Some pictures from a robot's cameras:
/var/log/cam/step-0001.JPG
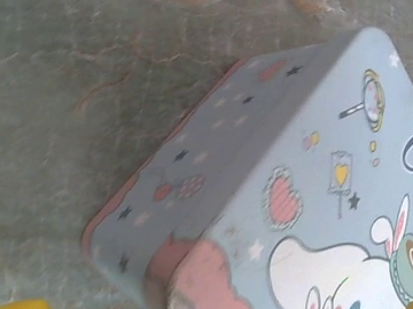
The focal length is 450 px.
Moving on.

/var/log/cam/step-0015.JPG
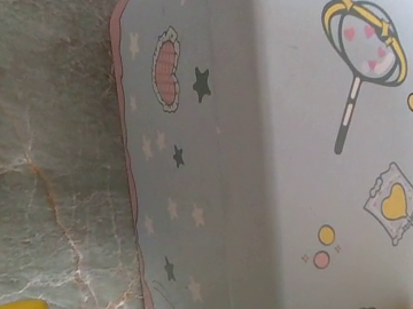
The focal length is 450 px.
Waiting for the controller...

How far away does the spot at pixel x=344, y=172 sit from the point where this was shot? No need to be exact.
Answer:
The scene depth at the spot at pixel x=344, y=172 is 8 cm.
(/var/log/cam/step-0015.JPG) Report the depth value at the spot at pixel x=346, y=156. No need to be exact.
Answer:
The depth of the spot at pixel x=346, y=156 is 8 cm.
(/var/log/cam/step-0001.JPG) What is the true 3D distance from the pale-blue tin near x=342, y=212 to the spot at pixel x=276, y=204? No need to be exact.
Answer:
The distance from the pale-blue tin near x=342, y=212 to the spot at pixel x=276, y=204 is 3 cm.
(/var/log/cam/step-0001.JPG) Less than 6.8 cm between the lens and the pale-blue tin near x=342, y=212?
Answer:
no
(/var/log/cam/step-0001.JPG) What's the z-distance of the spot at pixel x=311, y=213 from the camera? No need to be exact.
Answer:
The z-distance from the camera to the spot at pixel x=311, y=213 is 15 cm.
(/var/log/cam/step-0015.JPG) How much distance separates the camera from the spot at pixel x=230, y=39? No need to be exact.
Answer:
The spot at pixel x=230, y=39 appears at a camera distance of 7 cm.
